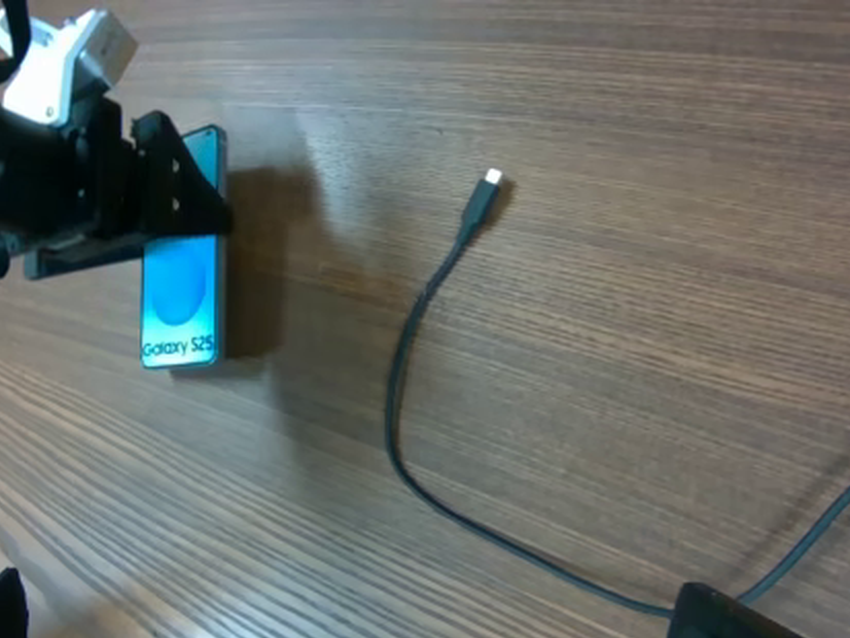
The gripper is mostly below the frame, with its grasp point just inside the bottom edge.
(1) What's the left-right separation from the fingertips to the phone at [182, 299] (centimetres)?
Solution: 10.0 left
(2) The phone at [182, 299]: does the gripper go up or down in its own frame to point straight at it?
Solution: down
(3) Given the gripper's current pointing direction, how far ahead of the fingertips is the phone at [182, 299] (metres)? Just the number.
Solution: 0.304
